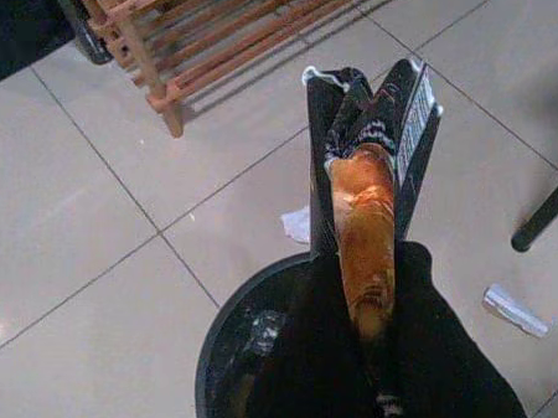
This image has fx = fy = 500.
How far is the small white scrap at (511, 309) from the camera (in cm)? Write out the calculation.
Real span ≈ 10.0 cm
Edges: (485, 290), (546, 334)
Span in pixels = sqrt((546 - 485)^2 + (334 - 290)^2) = 75 px
Depth = focal length * real span / span in pixels = 500 * 10.0 / 75 = 66.7 cm
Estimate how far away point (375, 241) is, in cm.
7.7
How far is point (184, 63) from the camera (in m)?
0.887
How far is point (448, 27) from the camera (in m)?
0.902
